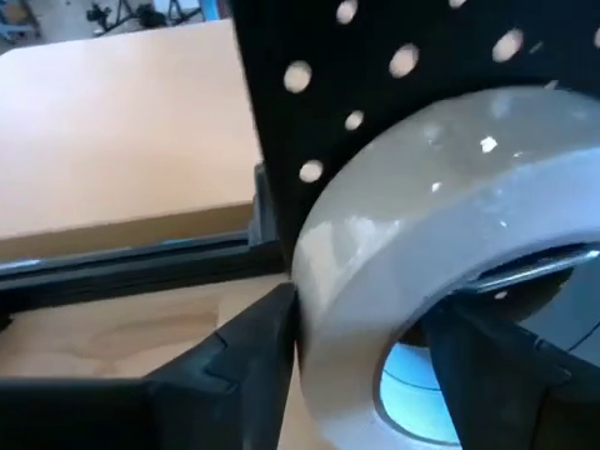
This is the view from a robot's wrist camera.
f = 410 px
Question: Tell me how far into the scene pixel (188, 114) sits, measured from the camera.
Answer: 17.8 inches

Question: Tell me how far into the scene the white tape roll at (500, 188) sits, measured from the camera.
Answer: 2.9 inches

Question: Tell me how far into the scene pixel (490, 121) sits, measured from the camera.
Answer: 3.4 inches

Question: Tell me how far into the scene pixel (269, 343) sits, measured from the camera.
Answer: 2.8 inches

